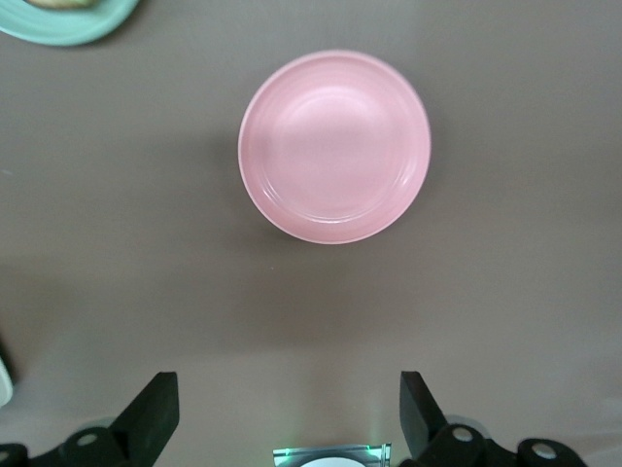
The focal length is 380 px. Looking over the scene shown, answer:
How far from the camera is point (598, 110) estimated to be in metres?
0.40

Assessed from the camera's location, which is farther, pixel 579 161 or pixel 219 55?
pixel 579 161

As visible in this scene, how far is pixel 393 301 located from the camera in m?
0.49

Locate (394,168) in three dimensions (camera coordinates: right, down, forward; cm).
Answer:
(8.7, -7.5, 41.1)

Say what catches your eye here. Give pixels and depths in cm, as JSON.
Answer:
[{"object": "pink plate", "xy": [333, 146], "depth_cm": 40.4}]

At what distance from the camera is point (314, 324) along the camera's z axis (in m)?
0.50

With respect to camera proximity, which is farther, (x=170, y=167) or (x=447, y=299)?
(x=447, y=299)

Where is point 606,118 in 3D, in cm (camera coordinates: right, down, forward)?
(31.9, -13.0, 40.7)

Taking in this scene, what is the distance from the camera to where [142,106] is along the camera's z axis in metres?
0.38

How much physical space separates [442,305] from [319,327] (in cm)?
16.6

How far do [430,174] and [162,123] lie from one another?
294mm

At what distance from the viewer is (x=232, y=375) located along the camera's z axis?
0.53m

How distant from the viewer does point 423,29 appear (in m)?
0.36

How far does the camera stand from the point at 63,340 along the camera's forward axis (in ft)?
1.62

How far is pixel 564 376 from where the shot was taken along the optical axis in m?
0.56

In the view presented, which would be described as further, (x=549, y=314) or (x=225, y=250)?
(x=549, y=314)

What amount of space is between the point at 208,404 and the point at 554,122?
0.58 metres

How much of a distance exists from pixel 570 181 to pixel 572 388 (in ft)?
1.12
